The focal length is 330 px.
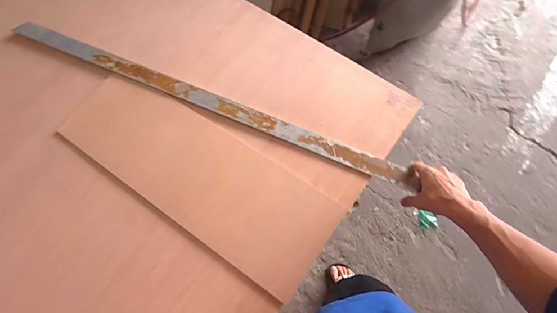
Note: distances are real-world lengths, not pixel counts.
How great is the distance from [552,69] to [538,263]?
1.661 metres

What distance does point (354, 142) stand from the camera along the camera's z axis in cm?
65.9

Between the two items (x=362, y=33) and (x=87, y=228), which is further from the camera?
(x=362, y=33)

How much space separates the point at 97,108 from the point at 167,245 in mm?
339

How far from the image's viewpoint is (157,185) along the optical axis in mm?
632

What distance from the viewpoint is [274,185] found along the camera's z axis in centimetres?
62.8

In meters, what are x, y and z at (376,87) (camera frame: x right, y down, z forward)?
(0.204, -0.143, 0.698)

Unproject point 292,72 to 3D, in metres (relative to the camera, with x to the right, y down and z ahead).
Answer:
(0.030, -0.184, 0.723)

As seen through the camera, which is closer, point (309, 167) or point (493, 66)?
point (309, 167)

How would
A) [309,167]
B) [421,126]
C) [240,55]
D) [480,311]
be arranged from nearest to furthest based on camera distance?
[309,167], [240,55], [480,311], [421,126]

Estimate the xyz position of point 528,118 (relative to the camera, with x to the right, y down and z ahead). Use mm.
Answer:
(1126, -172, 1526)

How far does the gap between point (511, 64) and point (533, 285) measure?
1.592 meters

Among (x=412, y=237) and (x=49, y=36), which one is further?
(x=412, y=237)

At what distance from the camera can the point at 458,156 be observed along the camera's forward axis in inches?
58.53

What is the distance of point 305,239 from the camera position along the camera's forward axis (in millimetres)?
598

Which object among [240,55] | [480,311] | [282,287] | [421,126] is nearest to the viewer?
[282,287]

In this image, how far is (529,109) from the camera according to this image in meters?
1.541

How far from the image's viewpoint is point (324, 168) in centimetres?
63.4

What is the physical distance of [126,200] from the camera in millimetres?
622

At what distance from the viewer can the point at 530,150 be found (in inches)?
58.25

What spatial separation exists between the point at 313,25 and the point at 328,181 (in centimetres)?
112.4

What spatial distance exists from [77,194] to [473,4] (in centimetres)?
193.2

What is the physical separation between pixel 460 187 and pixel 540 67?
4.942 ft
